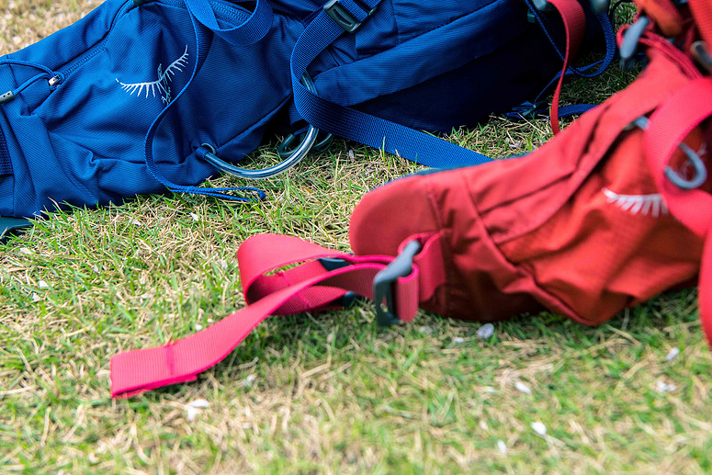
For this photo, is the white embroidered logo near (158,84) or the black plastic buckle near (389,282) closer to the camera?
Answer: The black plastic buckle is the nearer one.
how big is the black plastic buckle near (389,282) lengthwise
No need to be exact.
Answer: 2 in.
What is the real-world size of the white embroidered logo near (158,84) at its longest? No need to be exact.
Answer: I'd say 2 in.
